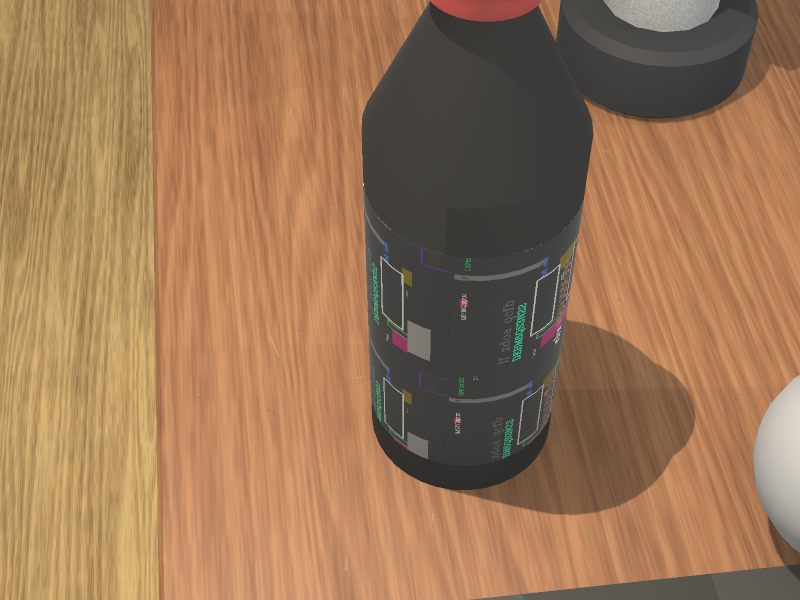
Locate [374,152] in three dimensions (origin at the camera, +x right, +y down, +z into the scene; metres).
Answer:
(-0.007, -0.038, 0.324)

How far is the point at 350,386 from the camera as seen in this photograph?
44.2cm

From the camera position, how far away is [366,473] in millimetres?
419

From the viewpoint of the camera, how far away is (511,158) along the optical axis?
0.309 metres

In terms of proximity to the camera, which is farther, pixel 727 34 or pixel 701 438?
pixel 727 34

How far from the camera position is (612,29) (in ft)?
1.692

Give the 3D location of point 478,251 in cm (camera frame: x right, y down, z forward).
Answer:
(2.0, -1.3, 32.6)

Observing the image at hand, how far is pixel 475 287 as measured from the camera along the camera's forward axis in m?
0.337

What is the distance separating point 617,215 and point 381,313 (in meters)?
0.162

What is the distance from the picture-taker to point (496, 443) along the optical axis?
39.6 centimetres

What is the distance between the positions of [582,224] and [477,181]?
18.9cm

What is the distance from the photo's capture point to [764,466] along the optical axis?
1.225 ft

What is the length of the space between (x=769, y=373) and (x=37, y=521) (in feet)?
3.797

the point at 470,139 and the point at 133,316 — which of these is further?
the point at 133,316

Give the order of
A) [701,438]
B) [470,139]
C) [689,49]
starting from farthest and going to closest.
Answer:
1. [689,49]
2. [701,438]
3. [470,139]

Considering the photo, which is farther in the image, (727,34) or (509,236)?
(727,34)

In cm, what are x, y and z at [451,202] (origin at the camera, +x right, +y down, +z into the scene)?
(1.3, -2.4, 31.4)

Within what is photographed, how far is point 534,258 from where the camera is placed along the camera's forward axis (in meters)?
0.334

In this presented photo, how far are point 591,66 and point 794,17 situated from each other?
120 mm

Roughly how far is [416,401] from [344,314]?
87 mm

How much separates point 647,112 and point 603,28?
0.040 meters

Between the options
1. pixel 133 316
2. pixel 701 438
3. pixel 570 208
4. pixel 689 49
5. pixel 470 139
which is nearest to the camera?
pixel 470 139

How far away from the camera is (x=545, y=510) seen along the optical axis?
1.342 feet
